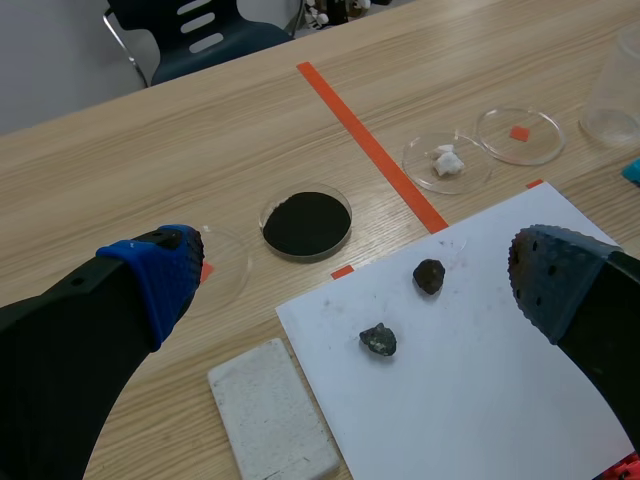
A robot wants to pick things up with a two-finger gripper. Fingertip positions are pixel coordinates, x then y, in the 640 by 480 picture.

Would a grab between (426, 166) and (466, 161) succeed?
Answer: Yes

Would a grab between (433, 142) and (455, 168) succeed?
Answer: No

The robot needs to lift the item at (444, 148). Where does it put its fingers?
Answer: [[421, 158], [473, 168]]

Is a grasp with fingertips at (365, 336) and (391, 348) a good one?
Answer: No

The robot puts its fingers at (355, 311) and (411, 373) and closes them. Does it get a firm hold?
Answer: Yes

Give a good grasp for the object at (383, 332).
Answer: [[345, 339], [409, 349]]

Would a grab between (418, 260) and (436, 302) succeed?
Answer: Yes

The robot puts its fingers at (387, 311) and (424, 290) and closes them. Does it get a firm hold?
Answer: No

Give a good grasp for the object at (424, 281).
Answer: [[400, 270], [455, 287]]

